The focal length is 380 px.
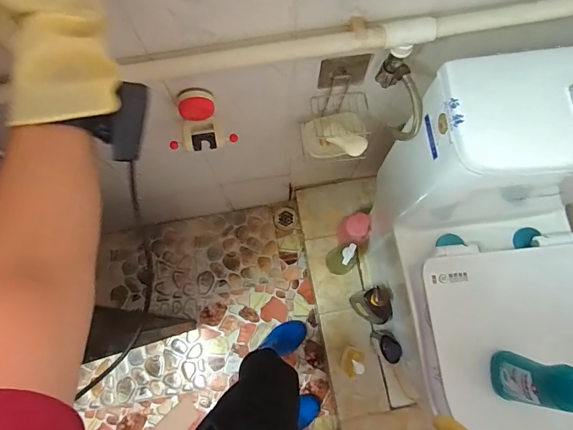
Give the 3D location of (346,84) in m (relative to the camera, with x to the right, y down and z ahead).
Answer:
(0.104, -0.226, 0.658)

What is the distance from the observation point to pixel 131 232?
1276mm

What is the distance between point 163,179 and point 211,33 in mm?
588

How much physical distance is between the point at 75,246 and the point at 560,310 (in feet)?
2.90

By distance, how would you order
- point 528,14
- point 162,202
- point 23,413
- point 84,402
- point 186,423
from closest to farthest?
point 23,413 < point 186,423 < point 528,14 < point 162,202 < point 84,402

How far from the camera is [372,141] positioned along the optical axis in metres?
1.07

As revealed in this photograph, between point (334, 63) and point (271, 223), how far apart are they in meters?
0.82

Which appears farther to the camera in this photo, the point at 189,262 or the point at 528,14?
the point at 189,262

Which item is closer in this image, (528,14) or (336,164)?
(528,14)

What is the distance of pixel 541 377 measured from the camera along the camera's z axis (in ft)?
1.92

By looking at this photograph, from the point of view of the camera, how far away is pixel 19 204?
288mm

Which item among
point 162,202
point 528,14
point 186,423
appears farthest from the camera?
point 162,202

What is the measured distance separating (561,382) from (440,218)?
35.1cm

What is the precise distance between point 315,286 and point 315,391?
36.2 centimetres

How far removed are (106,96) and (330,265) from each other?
976 mm

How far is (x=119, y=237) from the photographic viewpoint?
4.132ft

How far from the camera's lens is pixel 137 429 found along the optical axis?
1218 mm

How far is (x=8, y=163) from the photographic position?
295 mm

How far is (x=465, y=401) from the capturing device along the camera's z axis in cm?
82.1

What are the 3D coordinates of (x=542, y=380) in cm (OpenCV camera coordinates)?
(39.3, 25.4, 58.3)

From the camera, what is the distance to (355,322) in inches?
46.34

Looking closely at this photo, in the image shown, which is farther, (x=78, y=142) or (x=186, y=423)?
(x=186, y=423)

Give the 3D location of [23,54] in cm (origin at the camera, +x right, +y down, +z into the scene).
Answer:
(-19.9, -12.1, 28.6)
